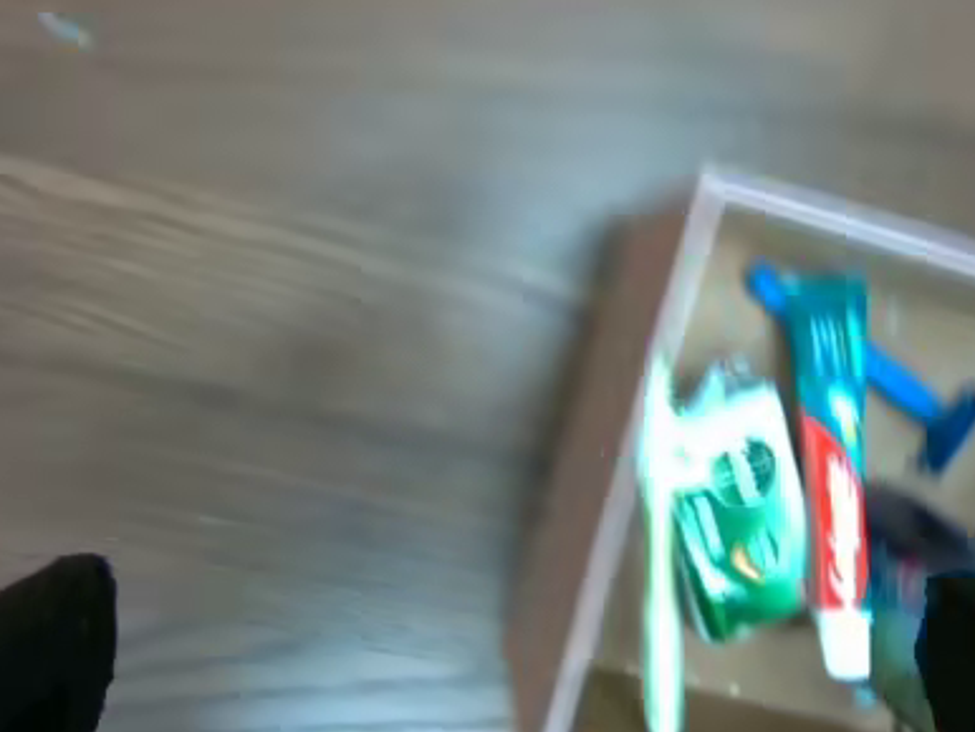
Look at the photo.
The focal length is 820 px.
[INFO] the blue razor at column 925, row 400 offset from the jaw tips along pointing direction: 214 mm
[INFO] the blue razor at column 925, row 400 left/right of gripper: right
